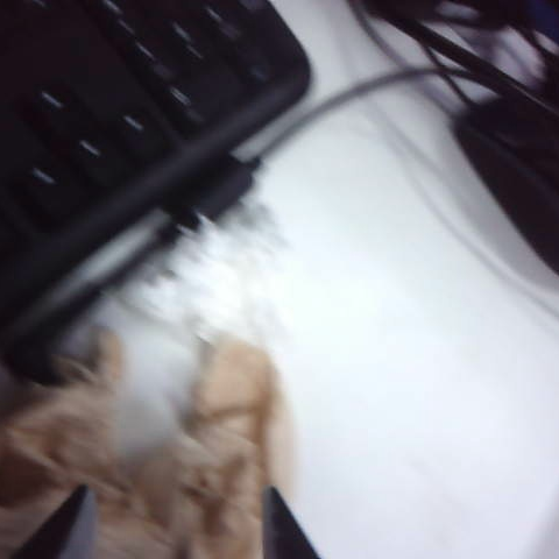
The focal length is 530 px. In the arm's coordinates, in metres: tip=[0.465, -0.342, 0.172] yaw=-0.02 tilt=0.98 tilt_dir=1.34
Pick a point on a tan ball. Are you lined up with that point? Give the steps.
Tan ball: pixel (197, 455)
Spot straight below the gripper: (129, 505)
Offset right in the picture ≈ 0.020 m
Offset up in the picture ≈ 0.014 m
Picture right, in the arm's axes = (cos(yaw), sin(yaw)) = (cos(-0.02), sin(-0.02)) = (1.000, -0.020)
Picture up, in the arm's axes = (-sin(yaw), cos(yaw)) = (0.020, 1.000)
Move = offset right × picture right + offset up × picture up = 0.020 × (1.000, -0.020) + 0.014 × (0.020, 1.000) = (0.020, 0.014) m
Target = tip + move = (0.465, -0.342) + (0.020, 0.014) = (0.485, -0.328) m
Distance to move = √(0.020² + 0.014²) = 0.024 m
Lined up (within 0.02 m)? 0.024 ≥ 0.02, so no
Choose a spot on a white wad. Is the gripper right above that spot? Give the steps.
White wad: pixel (213, 268)
Spot straight below the gripper: (129, 505)
Offset right in the picture ≈ 0.019 m
Offset up in the picture ≈ 0.070 m
Picture right, in the arm's axes = (cos(yaw), sin(yaw)) = (cos(-0.02), sin(-0.02)) = (1.000, -0.020)
Picture up, in the arm's axes = (-sin(yaw), cos(yaw)) = (0.020, 1.000)
Move = offset right × picture right + offset up × picture up = 0.019 × (1.000, -0.020) + 0.070 × (0.020, 1.000) = (0.020, 0.070) m
Target = tip + move = (0.465, -0.342) + (0.020, 0.070) = (0.485, -0.272) m
Distance to move = √(0.020² + 0.070²) = 0.073 m
Lined up (within 0.02 m)? 0.073 ≥ 0.02, so no
